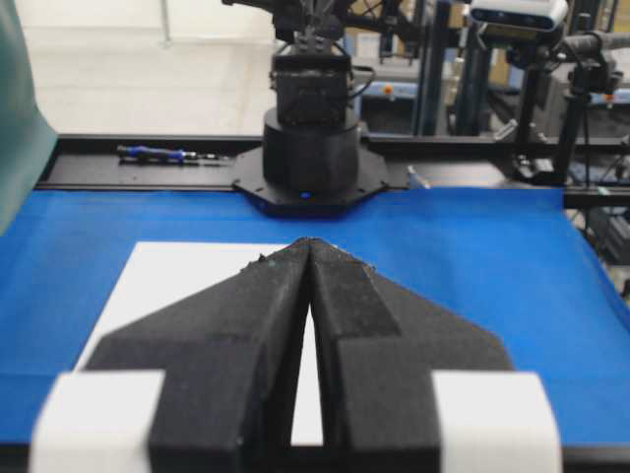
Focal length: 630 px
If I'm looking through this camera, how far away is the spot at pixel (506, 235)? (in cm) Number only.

74.0

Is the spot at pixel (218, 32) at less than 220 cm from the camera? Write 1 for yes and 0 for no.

0

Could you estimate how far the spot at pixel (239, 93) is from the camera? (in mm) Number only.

3158

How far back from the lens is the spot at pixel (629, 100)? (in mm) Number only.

2900

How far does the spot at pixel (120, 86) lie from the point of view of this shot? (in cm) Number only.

321.9

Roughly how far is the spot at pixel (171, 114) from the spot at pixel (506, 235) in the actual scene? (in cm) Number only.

237.3

